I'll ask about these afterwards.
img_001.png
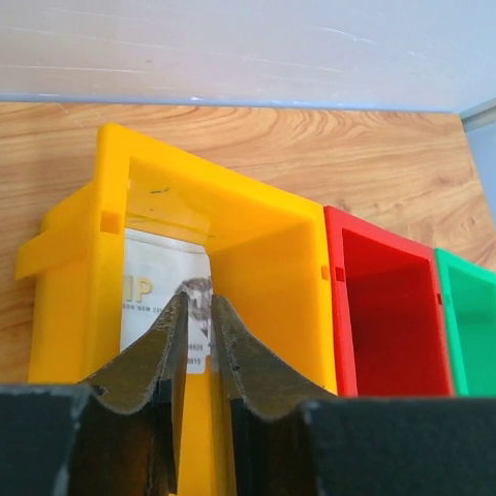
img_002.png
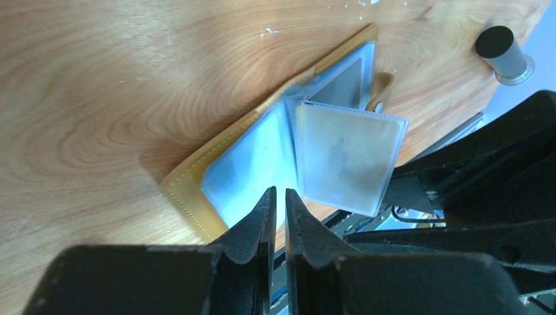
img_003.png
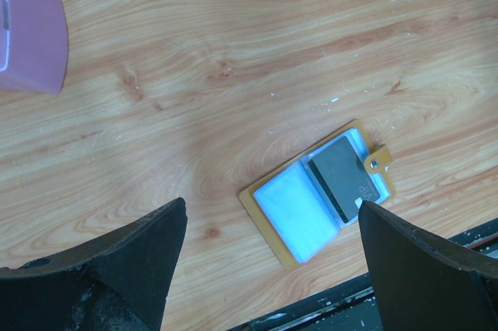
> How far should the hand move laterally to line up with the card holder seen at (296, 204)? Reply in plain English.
Best guess: 0.9 inches right.
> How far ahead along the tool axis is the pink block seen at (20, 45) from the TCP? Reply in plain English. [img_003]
Something like 4.9 inches.
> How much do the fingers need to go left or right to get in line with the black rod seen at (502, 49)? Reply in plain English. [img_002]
Best guess: 9.8 inches right.
